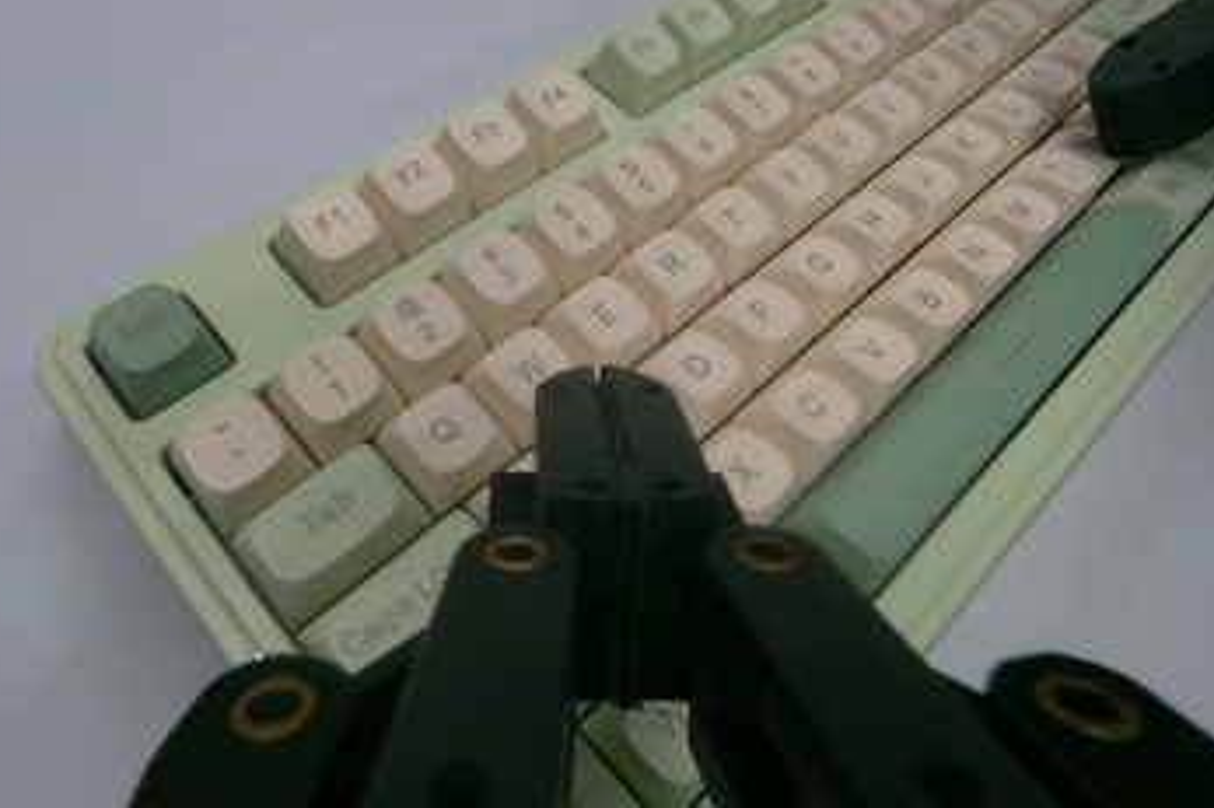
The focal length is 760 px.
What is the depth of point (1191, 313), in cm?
16.1
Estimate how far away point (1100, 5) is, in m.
0.207
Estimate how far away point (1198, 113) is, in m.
0.163
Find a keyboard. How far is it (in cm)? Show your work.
Location: (788, 204)
Opposite edges: (45, 341), (1206, 291)
Apparent size = sqrt((1206 - 45)**2 + (341 - 291)**2) = 1162 px
Real size ~ 23.6 cm
Depth = focal length * real size / apparent size = 760 * 23.6 / 1162 = 15.4 cm
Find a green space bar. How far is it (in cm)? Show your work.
Location: (886, 491)
Opposite edges: (952, 349), (1022, 417)
Apparent size = sqrt((1022 - 952)**2 + (417 - 349)**2) = 98 px
Real size ~ 1.7 cm
Depth = focal length * real size / apparent size = 760 * 1.7 / 98 = 13.2 cm
